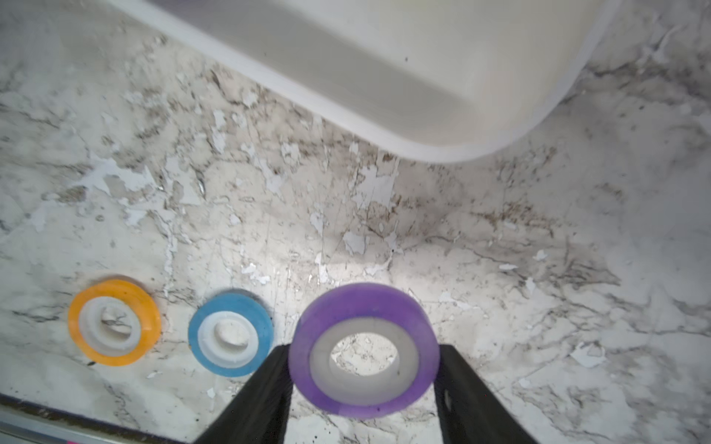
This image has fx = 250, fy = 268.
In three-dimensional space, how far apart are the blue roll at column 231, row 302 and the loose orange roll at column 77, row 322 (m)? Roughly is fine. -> Approximately 0.10 m
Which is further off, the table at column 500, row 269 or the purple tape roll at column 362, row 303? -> The table
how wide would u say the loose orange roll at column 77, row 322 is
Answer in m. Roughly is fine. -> Approximately 0.06 m
